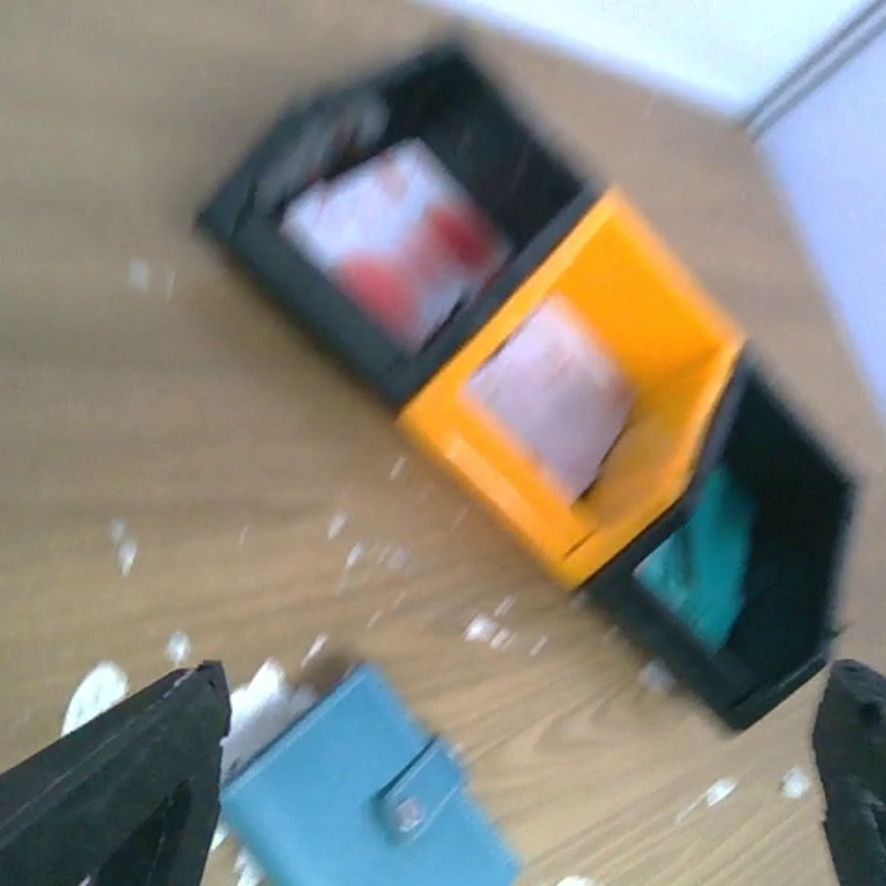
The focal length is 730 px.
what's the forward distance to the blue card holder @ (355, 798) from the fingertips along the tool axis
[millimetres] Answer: 111
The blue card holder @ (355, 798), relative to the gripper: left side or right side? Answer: left
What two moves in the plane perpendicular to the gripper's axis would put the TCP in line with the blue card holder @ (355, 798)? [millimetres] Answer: 57 left, 155 down
